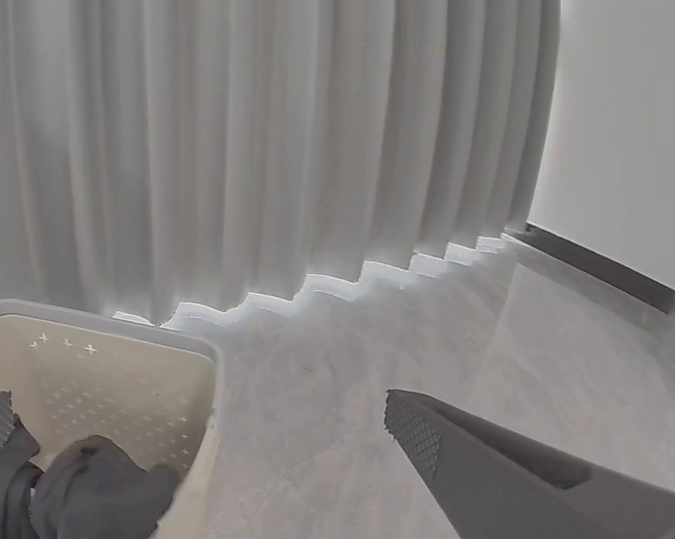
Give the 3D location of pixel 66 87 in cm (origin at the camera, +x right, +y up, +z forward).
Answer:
(-51.2, 35.1, 60.9)

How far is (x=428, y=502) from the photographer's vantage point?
0.733 meters

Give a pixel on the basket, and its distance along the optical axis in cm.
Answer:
[90,390], 54.6 cm

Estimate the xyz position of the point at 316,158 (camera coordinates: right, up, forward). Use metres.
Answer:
(-0.047, 0.286, 1.039)

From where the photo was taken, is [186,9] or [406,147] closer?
[186,9]

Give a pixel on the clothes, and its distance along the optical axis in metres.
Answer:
[75, 520], 0.266 metres

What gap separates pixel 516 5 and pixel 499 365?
1.197m

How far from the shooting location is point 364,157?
3.807ft

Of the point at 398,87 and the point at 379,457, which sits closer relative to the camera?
the point at 379,457

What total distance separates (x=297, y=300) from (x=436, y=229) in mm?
576

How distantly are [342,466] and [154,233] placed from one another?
637 millimetres

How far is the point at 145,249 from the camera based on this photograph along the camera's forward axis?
89.6 cm

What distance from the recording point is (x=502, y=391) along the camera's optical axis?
102.9cm

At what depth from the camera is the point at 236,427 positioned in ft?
2.646

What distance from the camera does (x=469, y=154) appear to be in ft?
4.705

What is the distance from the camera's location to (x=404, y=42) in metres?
1.099

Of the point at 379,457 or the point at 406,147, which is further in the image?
the point at 406,147

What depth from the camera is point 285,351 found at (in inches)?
41.24

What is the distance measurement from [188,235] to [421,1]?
947 mm
